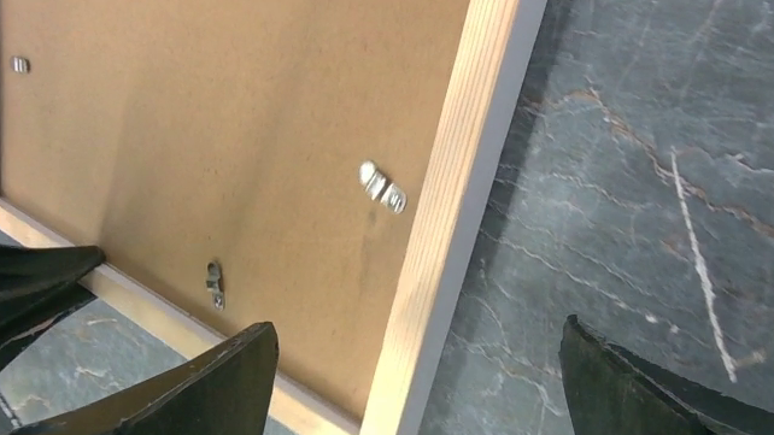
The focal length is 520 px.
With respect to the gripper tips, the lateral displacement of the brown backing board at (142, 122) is 137 mm left.
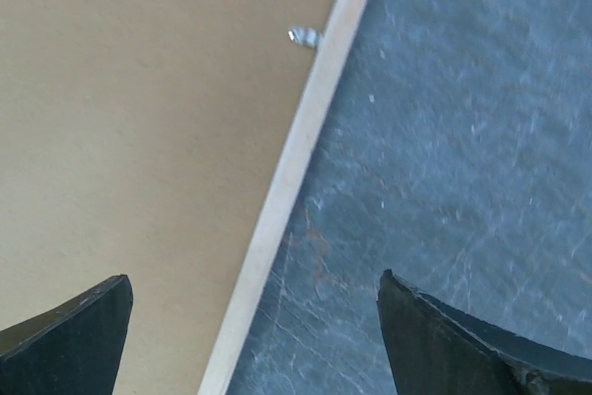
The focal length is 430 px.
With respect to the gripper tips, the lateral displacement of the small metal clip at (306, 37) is 28 mm right.
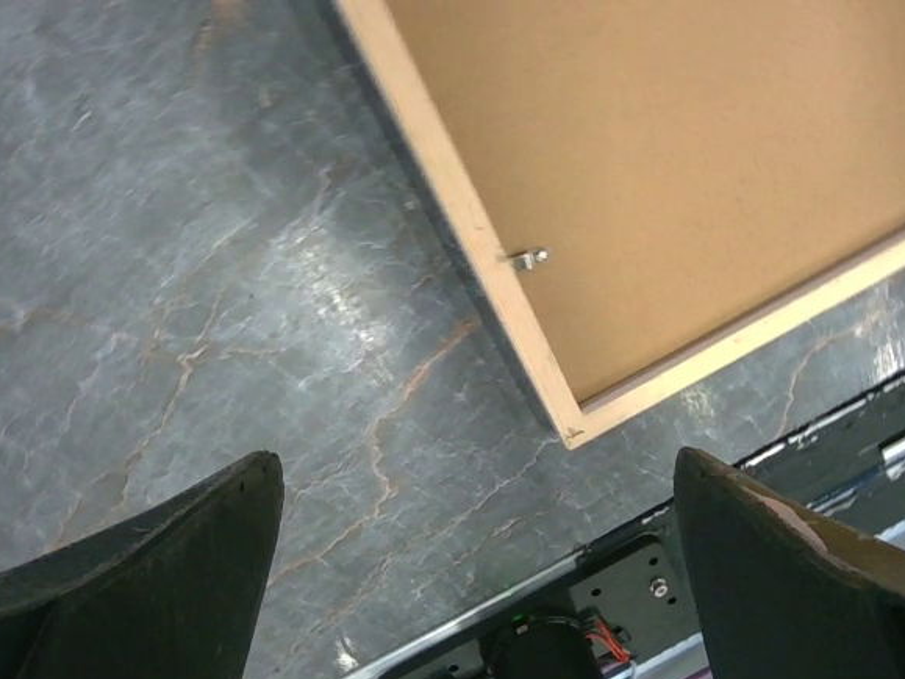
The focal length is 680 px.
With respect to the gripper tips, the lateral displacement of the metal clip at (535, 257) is 27 mm right.
